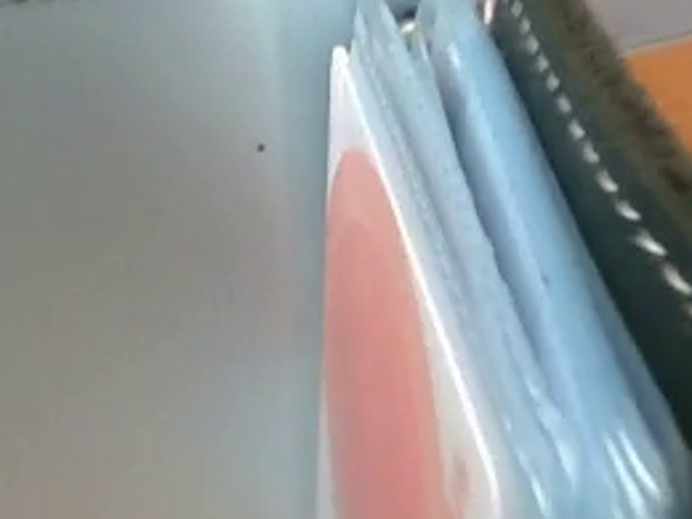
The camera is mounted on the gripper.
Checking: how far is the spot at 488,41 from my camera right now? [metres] 0.081
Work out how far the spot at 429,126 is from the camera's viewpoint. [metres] 0.077
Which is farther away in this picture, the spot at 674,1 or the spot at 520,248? spot at 674,1
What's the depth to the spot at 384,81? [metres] 0.083
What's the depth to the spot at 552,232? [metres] 0.064
